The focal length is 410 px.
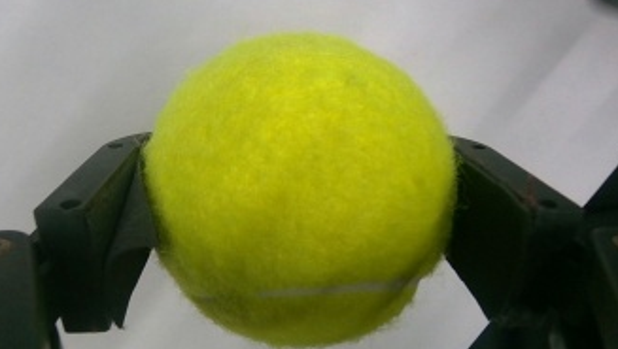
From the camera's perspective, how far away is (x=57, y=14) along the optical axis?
155 millimetres

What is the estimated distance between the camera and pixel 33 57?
156mm

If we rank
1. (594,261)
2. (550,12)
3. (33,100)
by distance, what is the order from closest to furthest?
(594,261) → (33,100) → (550,12)

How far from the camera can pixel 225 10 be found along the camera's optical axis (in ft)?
0.555

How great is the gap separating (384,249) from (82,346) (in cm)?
16.7

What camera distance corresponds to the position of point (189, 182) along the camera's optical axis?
0.077 metres

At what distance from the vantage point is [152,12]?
16.3cm

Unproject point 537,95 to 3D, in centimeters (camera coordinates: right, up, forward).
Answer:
(10.8, 3.8, 20.6)

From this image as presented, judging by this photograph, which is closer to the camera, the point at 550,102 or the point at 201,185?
the point at 201,185

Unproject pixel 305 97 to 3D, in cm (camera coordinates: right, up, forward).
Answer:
(-0.1, 1.4, 7.7)

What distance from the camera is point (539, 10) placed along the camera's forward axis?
20.0 cm

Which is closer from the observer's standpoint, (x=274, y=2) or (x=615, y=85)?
(x=274, y=2)

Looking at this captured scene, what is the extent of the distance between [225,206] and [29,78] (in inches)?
5.34

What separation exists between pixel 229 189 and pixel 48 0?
13.9 cm

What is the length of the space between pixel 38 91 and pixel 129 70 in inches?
1.47

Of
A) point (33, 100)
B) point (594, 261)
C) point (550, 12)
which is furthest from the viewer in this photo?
point (550, 12)

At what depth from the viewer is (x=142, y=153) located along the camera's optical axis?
95 mm

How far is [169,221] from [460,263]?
68mm

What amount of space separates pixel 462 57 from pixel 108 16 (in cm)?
15.4

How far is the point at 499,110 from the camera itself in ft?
0.666

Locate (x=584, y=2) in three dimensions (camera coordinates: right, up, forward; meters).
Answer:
(0.128, 0.080, 0.204)

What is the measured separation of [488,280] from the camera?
89 millimetres

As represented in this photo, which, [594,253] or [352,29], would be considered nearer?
[594,253]
